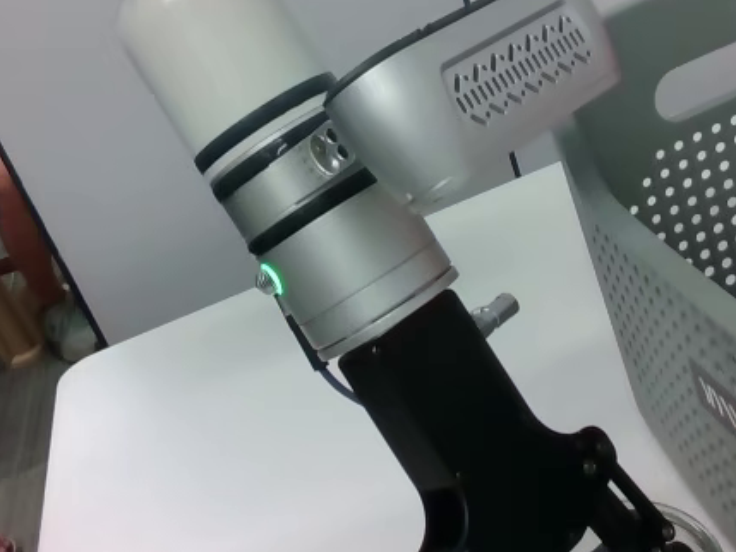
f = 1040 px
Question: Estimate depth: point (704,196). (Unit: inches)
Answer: 21.0 inches

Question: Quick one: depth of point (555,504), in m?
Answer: 0.358 meters

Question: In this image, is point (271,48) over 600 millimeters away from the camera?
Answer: nope

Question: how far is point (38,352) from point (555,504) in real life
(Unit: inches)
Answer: 91.9 inches

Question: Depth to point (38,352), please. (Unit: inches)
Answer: 99.3 inches

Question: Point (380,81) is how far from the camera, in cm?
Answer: 31.5 centimeters

